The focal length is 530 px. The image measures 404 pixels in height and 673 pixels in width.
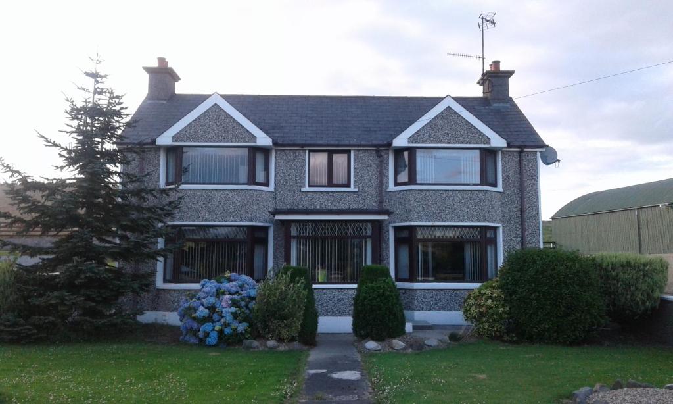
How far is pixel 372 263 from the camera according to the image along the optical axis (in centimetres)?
1563

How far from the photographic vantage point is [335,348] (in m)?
12.2

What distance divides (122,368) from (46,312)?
4345mm

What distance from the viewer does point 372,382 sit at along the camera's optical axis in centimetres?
877

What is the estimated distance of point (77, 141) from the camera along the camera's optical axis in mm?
12773

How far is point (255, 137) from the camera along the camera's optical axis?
50.3 feet

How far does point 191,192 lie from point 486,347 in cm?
898

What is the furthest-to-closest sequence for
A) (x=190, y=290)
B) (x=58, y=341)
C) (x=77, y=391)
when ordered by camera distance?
1. (x=190, y=290)
2. (x=58, y=341)
3. (x=77, y=391)

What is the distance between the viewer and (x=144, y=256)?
519 inches

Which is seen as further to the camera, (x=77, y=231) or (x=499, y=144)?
(x=499, y=144)

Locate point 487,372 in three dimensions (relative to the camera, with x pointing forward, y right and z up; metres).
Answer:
(9.19, 2.64, -2.97)

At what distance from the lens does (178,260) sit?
49.7 feet

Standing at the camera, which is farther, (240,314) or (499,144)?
(499,144)

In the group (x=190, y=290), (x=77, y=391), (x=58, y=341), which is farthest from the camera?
(x=190, y=290)

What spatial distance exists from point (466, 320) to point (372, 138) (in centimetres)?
622

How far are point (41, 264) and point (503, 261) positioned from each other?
11.7 metres

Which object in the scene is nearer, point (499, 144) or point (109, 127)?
point (109, 127)

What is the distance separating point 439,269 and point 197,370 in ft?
27.5

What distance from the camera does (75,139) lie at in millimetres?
12812

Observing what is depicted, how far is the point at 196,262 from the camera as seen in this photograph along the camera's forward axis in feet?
49.9

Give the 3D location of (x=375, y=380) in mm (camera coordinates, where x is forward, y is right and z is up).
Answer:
(8766, 649, -2962)

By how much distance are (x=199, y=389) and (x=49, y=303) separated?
5.86 meters

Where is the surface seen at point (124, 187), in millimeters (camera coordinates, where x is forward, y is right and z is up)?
(13523, -5428, 379)
